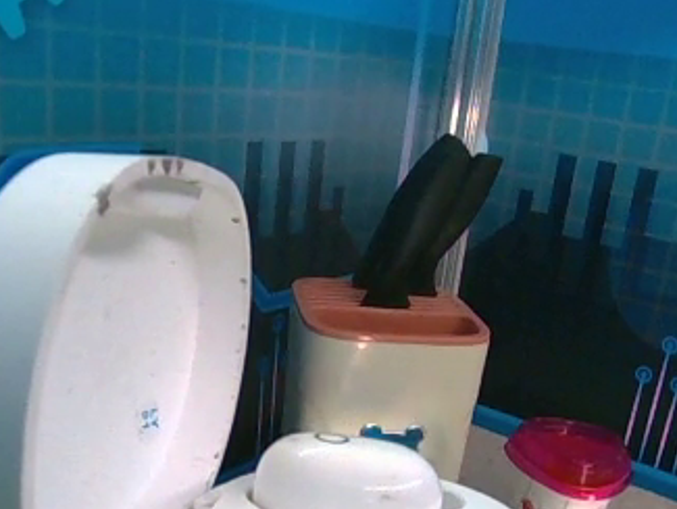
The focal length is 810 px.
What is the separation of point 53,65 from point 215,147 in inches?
6.26

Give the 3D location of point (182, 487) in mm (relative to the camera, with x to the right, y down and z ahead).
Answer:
(-18, 26, 90)

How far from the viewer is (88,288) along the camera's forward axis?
0.227ft

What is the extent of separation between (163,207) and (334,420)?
47.9 cm

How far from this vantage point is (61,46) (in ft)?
1.744

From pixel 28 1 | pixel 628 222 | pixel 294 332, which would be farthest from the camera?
pixel 628 222

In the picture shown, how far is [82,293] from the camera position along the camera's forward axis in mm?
69

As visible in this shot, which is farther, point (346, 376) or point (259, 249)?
point (259, 249)

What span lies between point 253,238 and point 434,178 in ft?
0.670

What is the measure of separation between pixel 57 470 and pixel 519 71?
34.70 inches

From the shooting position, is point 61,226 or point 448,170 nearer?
point 61,226

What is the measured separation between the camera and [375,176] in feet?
2.798

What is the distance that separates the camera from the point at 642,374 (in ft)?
2.794

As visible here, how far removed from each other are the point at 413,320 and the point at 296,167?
0.229 m

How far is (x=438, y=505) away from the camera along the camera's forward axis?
8.5 cm

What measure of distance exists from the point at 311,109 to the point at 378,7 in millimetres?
129

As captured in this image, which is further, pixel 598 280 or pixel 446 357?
pixel 598 280

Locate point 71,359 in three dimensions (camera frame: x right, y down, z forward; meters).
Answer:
(-0.023, 0.009, 0.069)

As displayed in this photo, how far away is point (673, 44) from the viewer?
0.801 metres

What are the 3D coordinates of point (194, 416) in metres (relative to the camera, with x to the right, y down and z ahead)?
(-0.017, 0.019, 0.094)

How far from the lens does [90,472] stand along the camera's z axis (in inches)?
2.92

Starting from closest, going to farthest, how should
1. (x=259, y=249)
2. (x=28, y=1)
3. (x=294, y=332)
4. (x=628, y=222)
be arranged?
(x=28, y=1), (x=294, y=332), (x=259, y=249), (x=628, y=222)

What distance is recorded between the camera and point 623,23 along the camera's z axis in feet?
2.711
